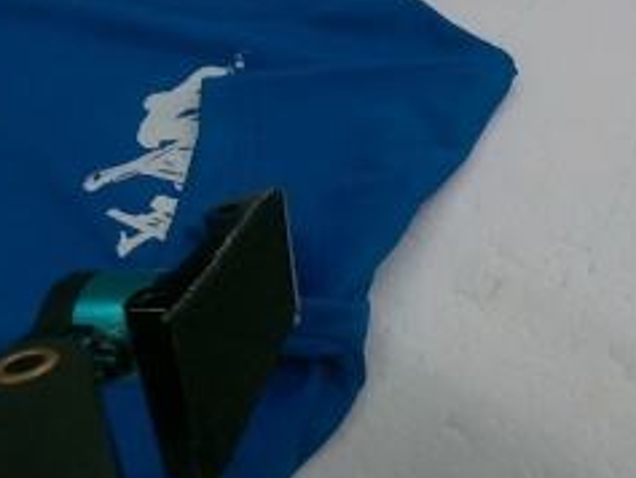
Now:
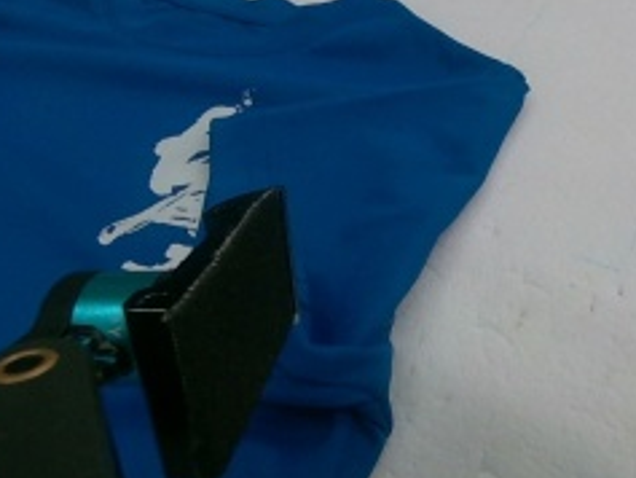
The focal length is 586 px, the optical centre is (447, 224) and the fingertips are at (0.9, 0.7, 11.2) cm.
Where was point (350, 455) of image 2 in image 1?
[323, 403]
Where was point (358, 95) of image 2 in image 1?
[350, 65]
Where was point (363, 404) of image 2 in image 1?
[338, 355]
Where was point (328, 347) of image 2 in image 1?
[308, 298]
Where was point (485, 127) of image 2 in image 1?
[472, 106]
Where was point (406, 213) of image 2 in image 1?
[389, 183]
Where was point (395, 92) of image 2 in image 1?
[387, 66]
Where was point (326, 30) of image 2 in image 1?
[321, 1]
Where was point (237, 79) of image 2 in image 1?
[230, 41]
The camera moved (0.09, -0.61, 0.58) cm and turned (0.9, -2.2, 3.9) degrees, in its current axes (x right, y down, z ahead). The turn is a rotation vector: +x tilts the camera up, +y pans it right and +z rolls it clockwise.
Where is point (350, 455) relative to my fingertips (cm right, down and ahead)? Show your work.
Match in image 1: (323, 403)
Lens distortion: small
Without the rotation = (323, 403) rotated by (-0.9, 2.2, -3.9) degrees = (358, 419)
Shift in y = 419 - 455 = -36 px
Pixels from centre = 419 - 224 = 195 px
Depth = (focal length · move down - pixels from centre · move ahead) / shift = (586 · (-0.61) - 195 · 0.58) / (-36) = (-357.46 - 113.1) / (-36) = -470.56 / (-36) = 13.1 cm
Right of the camera = (x - centre x) · depth / focal length = (350 - 447) · 13.1 / 586 = -2.2 cm
Down from the camera = (y - centre y) · depth / focal length = (455 - 224) · 13.1 / 586 = 5.2 cm
From the fingertips = (right, down, depth) - fingertips = (-2.2, 5.2, 13.1) - (0.9, 0.7, 11.2) = (-3.1, 4.5, 1.9) cm
Between the fingers? no
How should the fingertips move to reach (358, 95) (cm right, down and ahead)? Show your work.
Match in image 1: (350, 65)
Lens distortion: small
Without the rotation = (350, 65) rotated by (-0.9, 2.2, -3.9) degrees = (363, 82)
Shift in y = 82 - 95 = -13 px
Pixels from centre = 82 - 224 = -142 px
Depth = (focal length · move down - pixels from centre · move ahead) / shift = (586 · (-0.61) - (-142) · 0.58) / (-13) = (-357.46 - (-82.36)) / (-13) = -275.1 / (-13) = 21.2 cm
Right of the camera = (x - centre x) · depth / focal length = (358 - 447) · 21.2 / 586 = -3.2 cm
Down from the camera = (y - centre y) · depth / focal length = (95 - 224) · 21.2 / 586 = -4.7 cm
From the fingertips = (right, down, depth) - fingertips = (-3.2, -4.7, 21.2) - (0.9, 0.7, 11.2) = (-4.1, -5.4, 10.0) cm
Between the fingers? no
